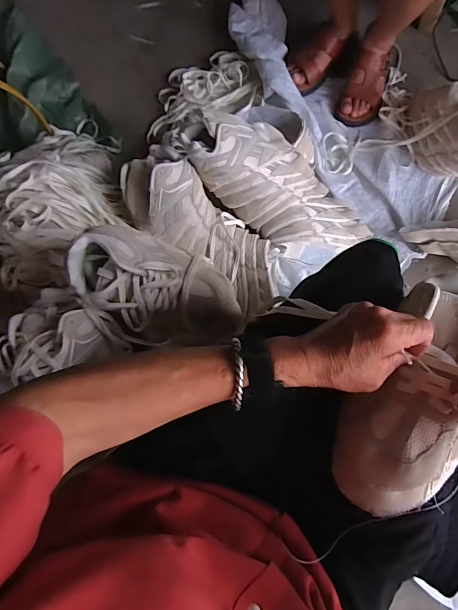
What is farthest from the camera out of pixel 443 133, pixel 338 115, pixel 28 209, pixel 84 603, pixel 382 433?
pixel 338 115

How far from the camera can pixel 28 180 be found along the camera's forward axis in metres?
0.87

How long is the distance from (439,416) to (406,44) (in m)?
1.36

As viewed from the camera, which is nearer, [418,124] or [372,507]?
[372,507]

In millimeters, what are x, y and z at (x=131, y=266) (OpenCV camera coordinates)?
(-144, -54, 627)

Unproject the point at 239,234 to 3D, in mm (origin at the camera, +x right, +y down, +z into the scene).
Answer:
(35, -161, 945)

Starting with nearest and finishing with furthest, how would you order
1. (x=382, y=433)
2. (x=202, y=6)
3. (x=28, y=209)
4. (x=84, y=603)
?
(x=84, y=603)
(x=382, y=433)
(x=28, y=209)
(x=202, y=6)

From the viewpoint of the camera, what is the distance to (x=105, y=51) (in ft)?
5.08

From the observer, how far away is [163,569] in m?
0.23

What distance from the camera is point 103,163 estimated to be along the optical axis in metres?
1.01

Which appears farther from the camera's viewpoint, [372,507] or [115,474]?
[115,474]

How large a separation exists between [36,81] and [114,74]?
0.45m

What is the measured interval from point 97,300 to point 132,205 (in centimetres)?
35.2

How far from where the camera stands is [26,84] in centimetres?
176.3

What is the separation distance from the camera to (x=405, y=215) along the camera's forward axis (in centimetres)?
104.5

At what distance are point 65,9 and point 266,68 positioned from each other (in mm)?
823

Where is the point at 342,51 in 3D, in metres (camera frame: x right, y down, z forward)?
(0.358, -0.761, 1.206)

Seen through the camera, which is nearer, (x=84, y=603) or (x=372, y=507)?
(x=84, y=603)

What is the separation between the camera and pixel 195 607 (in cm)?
21.1

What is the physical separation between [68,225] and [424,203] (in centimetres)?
92.4

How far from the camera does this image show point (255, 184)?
874 mm

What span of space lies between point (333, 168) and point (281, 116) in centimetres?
21.8

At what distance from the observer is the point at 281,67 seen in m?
1.16
